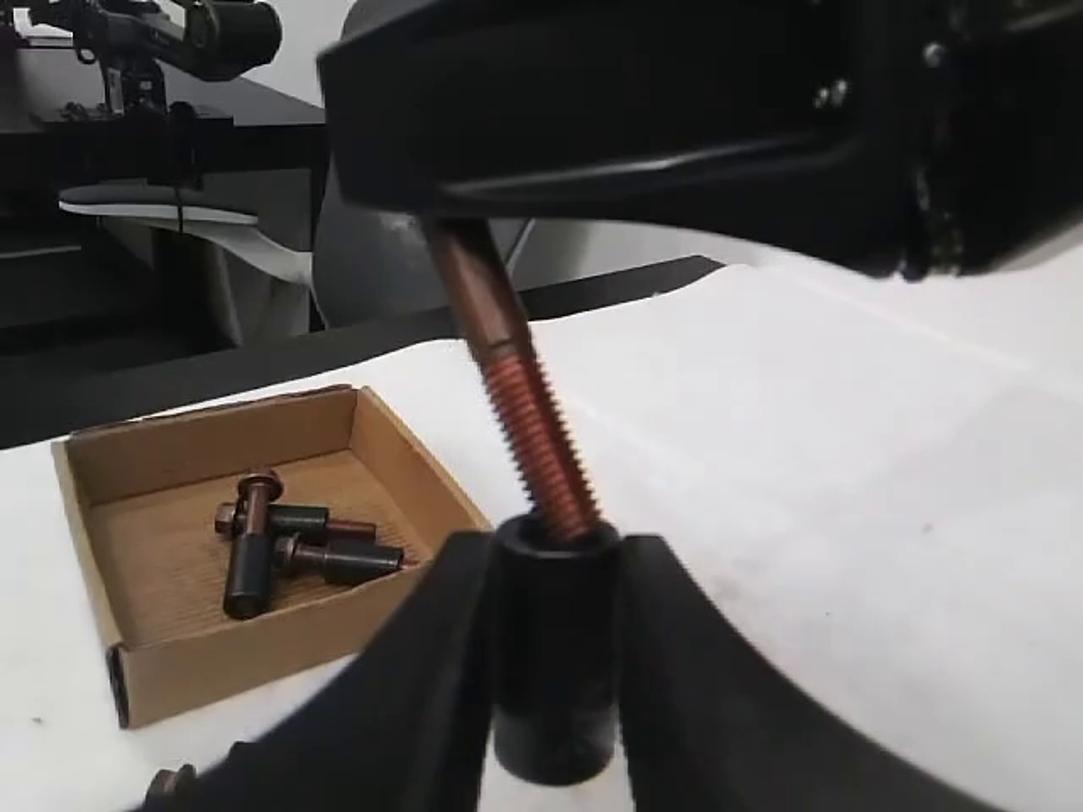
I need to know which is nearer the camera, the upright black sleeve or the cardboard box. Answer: The upright black sleeve.
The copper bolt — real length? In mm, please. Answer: 47 mm.
